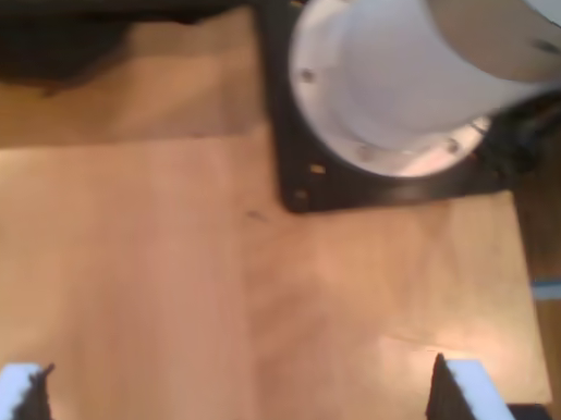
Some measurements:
In this image, the depth of the spot at (281, 152) is roughly 35.2 cm.
Of the spot at (242, 15) and the spot at (138, 2), the one with the larger depth is the spot at (242, 15).
The offset in depth of the spot at (178, 152) relative to the spot at (379, 84) is 4.9 cm.
Relative to the camera, the spot at (73, 291) sits at a depth of 31.4 cm.
The scene depth at the spot at (536, 347) is 38.2 cm.
A straight line from the spot at (138, 2) to the spot at (281, 152) would be 12.3 cm long.
